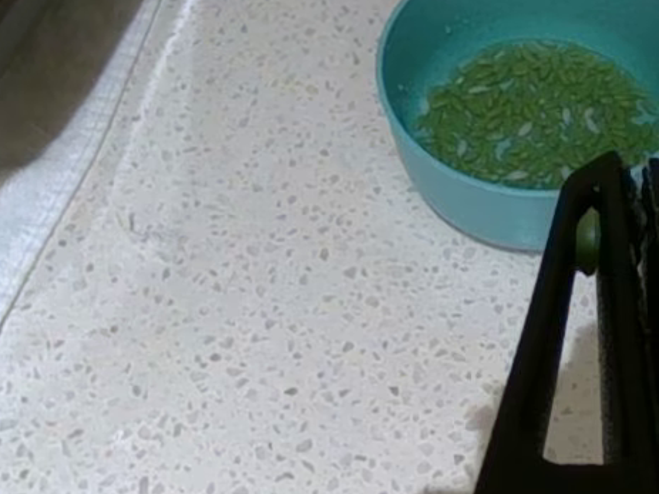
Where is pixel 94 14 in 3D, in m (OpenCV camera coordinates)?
(-0.090, -0.093, 0.395)

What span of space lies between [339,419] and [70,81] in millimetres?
176

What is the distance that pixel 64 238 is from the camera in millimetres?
349

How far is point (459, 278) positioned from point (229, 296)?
78 millimetres

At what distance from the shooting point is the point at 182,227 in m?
0.344

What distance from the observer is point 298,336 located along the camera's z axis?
315mm

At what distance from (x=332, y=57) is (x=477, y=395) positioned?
0.151m

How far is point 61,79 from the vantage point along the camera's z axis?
1.256ft

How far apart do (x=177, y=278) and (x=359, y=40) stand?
4.65 inches

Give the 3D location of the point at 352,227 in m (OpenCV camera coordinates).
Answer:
(0.009, -0.008, 0.332)

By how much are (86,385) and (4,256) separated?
0.060m

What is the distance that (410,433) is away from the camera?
28.9 cm

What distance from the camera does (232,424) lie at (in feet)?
0.992

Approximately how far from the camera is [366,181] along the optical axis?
1.118 feet

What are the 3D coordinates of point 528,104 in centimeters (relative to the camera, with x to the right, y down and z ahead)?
(7.0, -5.0, 31.4)

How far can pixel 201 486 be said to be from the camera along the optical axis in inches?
11.58

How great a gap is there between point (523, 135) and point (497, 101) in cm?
1.7

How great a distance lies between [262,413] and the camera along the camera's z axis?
0.303 metres
